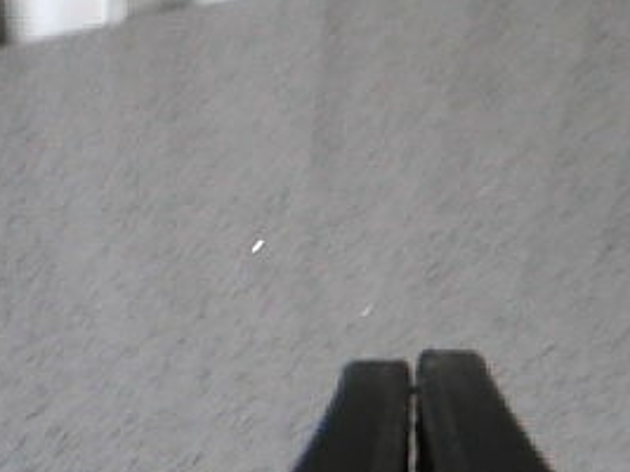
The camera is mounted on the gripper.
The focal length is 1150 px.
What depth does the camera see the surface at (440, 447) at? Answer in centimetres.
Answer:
9.4
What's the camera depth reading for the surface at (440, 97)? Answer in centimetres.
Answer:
78.5
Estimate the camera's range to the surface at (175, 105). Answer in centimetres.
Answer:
76.8
